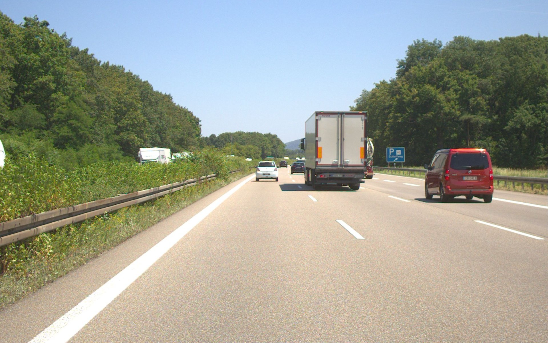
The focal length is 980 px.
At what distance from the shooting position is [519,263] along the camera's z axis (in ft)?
47.3

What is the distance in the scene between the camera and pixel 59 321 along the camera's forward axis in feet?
29.9

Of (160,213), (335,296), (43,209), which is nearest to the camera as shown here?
(335,296)

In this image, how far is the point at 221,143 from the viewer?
63.3 meters

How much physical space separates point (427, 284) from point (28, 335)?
17.6 feet

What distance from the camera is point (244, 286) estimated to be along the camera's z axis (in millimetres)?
11791

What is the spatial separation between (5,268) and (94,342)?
546cm

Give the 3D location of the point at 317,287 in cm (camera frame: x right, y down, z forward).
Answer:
(54, 141, 1165)

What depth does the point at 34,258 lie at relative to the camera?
1255 cm

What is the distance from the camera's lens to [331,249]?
1646 centimetres

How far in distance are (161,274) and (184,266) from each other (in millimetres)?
862

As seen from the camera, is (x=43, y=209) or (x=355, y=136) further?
(x=355, y=136)

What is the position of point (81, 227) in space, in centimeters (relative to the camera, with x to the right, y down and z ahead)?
(-326, 100, 1672)

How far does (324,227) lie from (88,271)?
9.57m

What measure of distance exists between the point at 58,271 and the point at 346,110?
117ft

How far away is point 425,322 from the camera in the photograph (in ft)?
30.1

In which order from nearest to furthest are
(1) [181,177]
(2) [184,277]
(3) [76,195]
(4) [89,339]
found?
(4) [89,339], (2) [184,277], (3) [76,195], (1) [181,177]

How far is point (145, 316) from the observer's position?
945cm

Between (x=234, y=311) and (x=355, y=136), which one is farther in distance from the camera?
(x=355, y=136)

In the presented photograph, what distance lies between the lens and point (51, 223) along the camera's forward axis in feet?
48.1

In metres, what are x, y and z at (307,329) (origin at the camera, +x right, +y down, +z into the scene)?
(0.31, 1.44, 8.77)

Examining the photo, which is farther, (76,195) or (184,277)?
(76,195)

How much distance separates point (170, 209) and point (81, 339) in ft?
66.9
